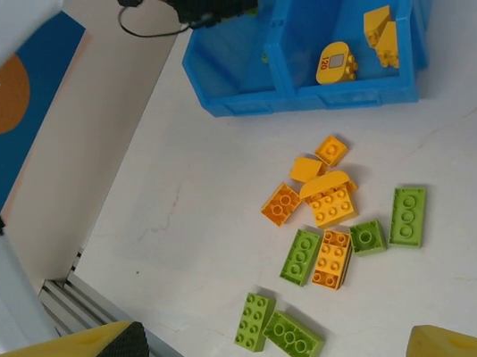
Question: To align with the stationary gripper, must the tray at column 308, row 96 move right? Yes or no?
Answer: No

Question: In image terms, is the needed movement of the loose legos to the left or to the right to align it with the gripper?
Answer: Left

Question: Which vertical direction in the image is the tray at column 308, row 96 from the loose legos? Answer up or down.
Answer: Up

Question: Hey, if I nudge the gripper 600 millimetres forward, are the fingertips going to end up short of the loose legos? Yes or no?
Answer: No

